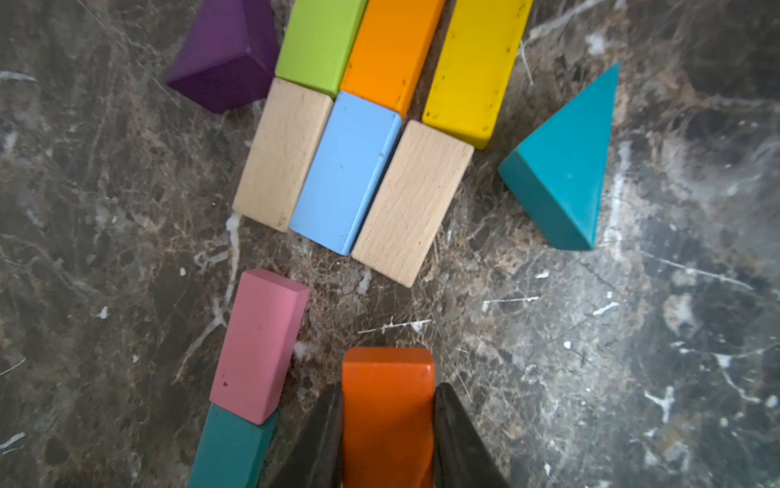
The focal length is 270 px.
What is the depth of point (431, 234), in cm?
11.1
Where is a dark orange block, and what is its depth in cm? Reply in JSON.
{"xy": [387, 418], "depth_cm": 8.2}
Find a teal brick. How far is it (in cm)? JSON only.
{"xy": [230, 447], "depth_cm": 12.7}
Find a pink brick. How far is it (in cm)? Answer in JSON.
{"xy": [259, 345], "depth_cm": 12.4}
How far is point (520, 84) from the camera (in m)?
0.120
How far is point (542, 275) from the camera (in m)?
0.118
